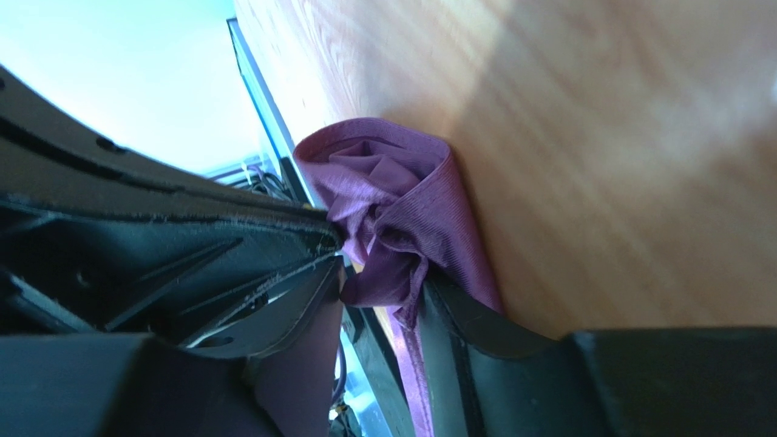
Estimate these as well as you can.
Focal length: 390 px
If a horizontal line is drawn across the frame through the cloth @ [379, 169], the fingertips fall below it.
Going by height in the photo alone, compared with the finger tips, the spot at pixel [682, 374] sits lower.
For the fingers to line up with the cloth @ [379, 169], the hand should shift 1 mm to the left.
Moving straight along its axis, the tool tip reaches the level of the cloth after 14 mm.
